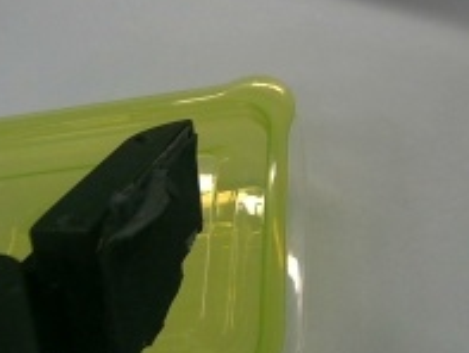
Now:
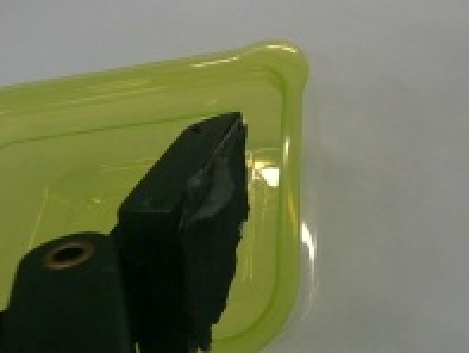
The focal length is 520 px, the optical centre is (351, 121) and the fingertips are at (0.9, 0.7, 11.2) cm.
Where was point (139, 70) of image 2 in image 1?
[118, 105]
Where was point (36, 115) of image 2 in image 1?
[6, 153]
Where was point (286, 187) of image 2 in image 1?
[271, 223]
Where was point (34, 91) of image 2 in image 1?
[4, 127]
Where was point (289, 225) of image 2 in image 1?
[274, 264]
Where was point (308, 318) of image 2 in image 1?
out of view
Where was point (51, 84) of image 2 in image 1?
[23, 120]
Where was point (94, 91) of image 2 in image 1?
[70, 127]
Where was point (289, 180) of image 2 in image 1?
[274, 216]
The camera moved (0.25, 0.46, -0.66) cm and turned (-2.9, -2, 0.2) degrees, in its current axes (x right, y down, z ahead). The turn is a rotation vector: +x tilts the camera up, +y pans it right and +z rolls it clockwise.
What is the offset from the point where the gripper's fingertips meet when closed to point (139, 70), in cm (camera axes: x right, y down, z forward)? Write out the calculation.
In image 1: (118, 105)
Lens distortion: small
Corrected for the turn = (118, 105) rotated by (2.9, 2, -0.2) degrees = (139, 80)
Shift in y = 80 - 70 = 10 px
Pixels from centre = 80 - 121 = -41 px
Depth = (focal length * move down - pixels from centre * move ahead) / shift = (520 * 0.46 - (-41) * (-0.66)) / 10 = (239.2 - 27.06) / 10 = 212.14 / 10 = 21.2 cm
Right of the camera = (x - centre x) * depth / focal length = (139 - 351) * 21.2 / 520 = -8.6 cm
Down from the camera = (y - centre y) * depth / focal length = (70 - 121) * 21.2 / 520 = -2.1 cm
Offset = (right, down, depth) - fingertips = (-8.6, -2.1, 21.2) - (0.9, 0.7, 11.2) = (-9.5, -2.8, 10.0) cm
Would the fingertips close on that exact spot? no
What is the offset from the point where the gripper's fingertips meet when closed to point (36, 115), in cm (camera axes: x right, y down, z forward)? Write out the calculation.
In image 1: (6, 153)
Lens distortion: small
Corrected for the turn = (6, 153) rotated by (2.9, 2, -0.2) degrees = (32, 127)
Shift in y = 127 - 115 = 12 px
Pixels from centre = 127 - 121 = 6 px
Depth = (focal length * move down - pixels from centre * move ahead) / shift = (520 * 0.46 - 6 * (-0.66)) / 12 = (239.2 - (-3.96)) / 12 = 243.16 / 12 = 20.3 cm
Right of the camera = (x - centre x) * depth / focal length = (36 - 351) * 20.3 / 520 = -12.3 cm
Down from the camera = (y - centre y) * depth / focal length = (115 - 121) * 20.3 / 520 = -0.2 cm
Offset = (right, down, depth) - fingertips = (-12.3, -0.2, 20.3) - (0.9, 0.7, 11.2) = (-13.2, -0.9, 9.1) cm
Would the fingertips close on that exact spot? no
